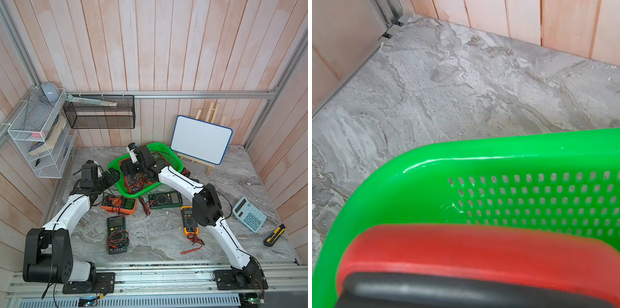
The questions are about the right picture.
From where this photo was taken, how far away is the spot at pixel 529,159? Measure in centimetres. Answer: Roughly 14.8 centimetres.
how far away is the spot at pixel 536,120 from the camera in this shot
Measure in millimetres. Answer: 280 millimetres or so.
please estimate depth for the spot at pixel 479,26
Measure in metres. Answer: That's 0.401 metres.
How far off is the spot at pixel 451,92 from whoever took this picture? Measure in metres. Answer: 0.339 metres, roughly.
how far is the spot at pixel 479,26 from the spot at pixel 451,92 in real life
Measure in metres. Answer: Straight line: 0.123 metres.
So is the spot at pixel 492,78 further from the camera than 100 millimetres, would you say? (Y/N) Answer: Y.
